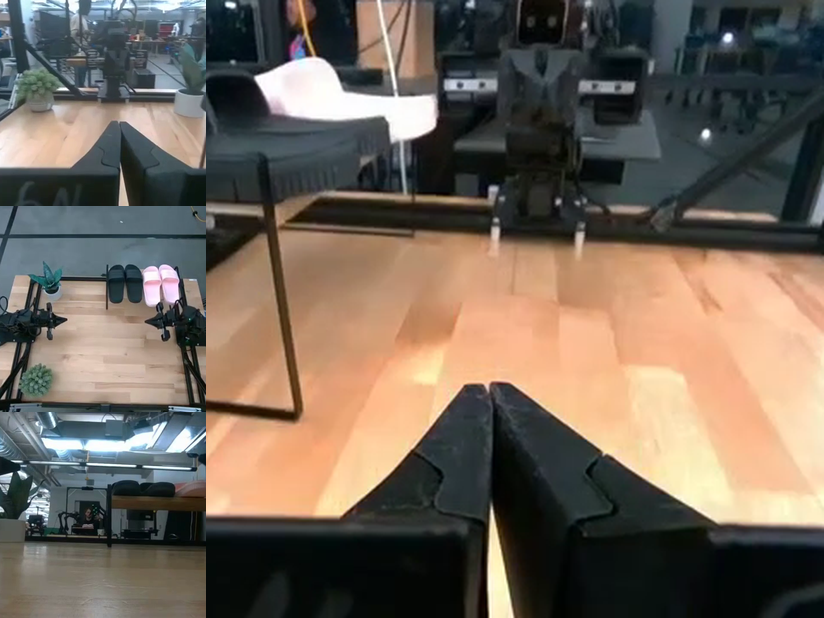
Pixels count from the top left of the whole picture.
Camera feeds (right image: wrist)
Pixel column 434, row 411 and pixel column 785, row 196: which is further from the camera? pixel column 785, row 196
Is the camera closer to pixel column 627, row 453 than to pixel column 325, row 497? no
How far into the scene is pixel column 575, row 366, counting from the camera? 45.7 centimeters
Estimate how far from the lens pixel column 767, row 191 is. 374.2 centimeters
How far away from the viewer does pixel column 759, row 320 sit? 56.0 centimeters
